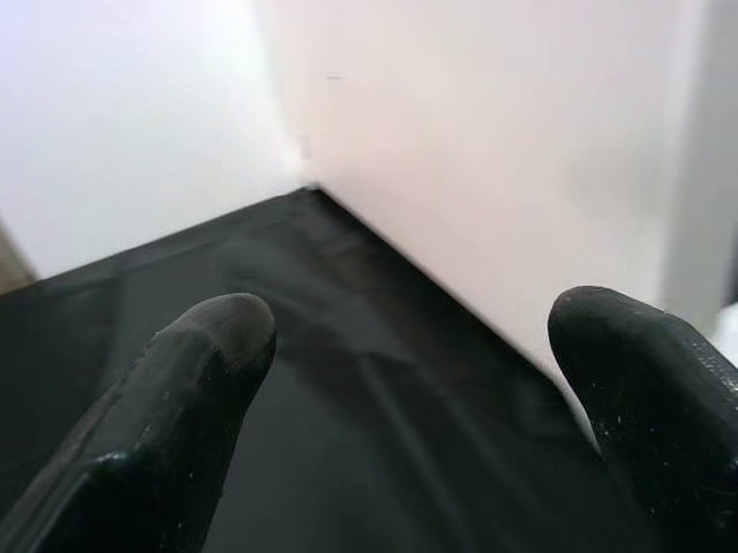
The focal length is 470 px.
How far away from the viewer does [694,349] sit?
6.6 centimetres

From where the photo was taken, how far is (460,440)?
258mm

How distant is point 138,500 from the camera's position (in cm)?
5.6

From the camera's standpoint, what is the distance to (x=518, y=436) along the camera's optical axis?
252 millimetres

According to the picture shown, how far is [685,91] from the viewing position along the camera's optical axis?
0.130m

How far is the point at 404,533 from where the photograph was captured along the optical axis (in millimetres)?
219

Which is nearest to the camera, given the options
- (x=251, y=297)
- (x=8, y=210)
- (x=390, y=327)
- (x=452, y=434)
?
(x=251, y=297)

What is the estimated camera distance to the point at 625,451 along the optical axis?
3.00 inches

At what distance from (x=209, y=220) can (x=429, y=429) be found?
43.5 centimetres

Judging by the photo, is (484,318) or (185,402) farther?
(484,318)

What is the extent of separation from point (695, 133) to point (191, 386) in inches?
5.73

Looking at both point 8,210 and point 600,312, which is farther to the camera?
point 8,210

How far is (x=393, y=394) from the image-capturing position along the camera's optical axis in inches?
11.75

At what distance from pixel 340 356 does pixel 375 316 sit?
0.051 m

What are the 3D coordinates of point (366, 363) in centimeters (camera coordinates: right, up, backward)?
(-0.6, -6.2, -33.0)

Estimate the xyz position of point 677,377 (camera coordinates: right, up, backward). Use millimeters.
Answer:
(42, -14, -65)

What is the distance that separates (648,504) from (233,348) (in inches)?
2.63

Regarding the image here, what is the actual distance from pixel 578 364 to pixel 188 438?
6.8 cm

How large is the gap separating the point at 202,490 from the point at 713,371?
0.237ft

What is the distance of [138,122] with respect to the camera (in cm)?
53.9

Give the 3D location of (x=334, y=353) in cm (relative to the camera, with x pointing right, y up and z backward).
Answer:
(-2.9, -5.7, -34.6)

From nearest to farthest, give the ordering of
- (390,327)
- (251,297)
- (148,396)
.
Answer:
(148,396)
(251,297)
(390,327)

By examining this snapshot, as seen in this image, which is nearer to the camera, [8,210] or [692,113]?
[692,113]
